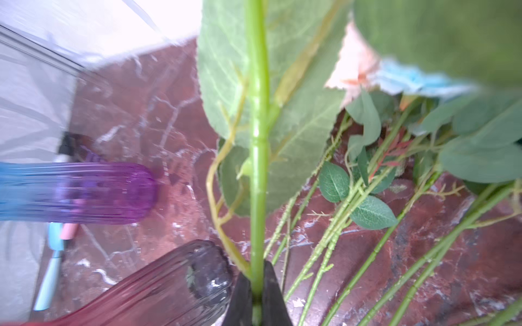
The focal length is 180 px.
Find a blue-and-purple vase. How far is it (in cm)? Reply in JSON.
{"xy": [84, 192], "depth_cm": 26.3}
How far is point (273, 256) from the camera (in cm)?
24.9
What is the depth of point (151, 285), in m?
0.187
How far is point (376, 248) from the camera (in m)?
0.199
